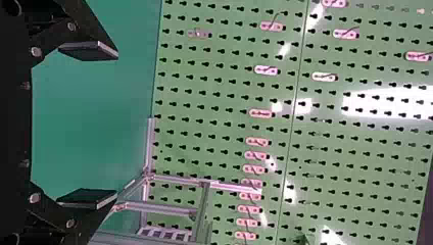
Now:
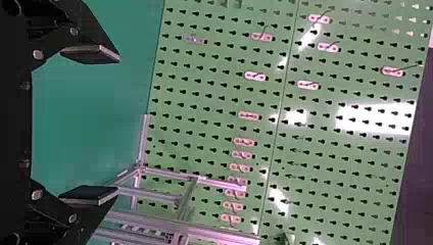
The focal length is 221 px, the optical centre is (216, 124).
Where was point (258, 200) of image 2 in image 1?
[275, 202]
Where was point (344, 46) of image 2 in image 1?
[363, 31]
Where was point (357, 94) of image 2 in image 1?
[379, 83]
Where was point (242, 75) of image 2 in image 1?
[252, 69]
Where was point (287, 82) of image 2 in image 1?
[301, 74]
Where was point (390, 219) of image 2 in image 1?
[417, 216]
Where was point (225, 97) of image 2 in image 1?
[234, 95]
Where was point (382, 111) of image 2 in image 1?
[406, 101]
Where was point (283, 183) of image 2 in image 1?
[300, 183]
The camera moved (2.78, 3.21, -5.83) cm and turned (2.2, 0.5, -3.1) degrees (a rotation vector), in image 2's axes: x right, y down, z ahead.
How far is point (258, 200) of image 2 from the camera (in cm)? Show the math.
Same point in image 1: (275, 202)
Lens distortion: small
With the camera's turn undone = (275, 202) rotated by (-2.2, -0.5, 3.1) degrees = (269, 215)
Shift in y = 215 - 200 = 15 px
Pixels from centre = 215 - 124 = 91 px
Depth = (focal length * move down - pixels from centre * move ahead) / shift = (221 * 3.21 - 91 * (-5.83)) / 15 = (709.41 - (-530.53)) / 15 = 1239.94 / 15 = 82.7 cm
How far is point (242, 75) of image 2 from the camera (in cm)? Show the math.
Same point in image 1: (252, 69)
Lens distortion: small
With the camera's turn undone = (252, 69) rotated by (-2.2, -0.5, 3.1) degrees = (252, 80)
Shift in x = 252 - 242 = 10 px
Pixels from centre = 252 - 216 = 36 px
Depth = (focal length * move right - pixels from centre * move ahead) / shift = (221 * 2.78 - 36 * (-5.83)) / 10 = (614.38 - (-209.88)) / 10 = 824.26 / 10 = 82.4 cm
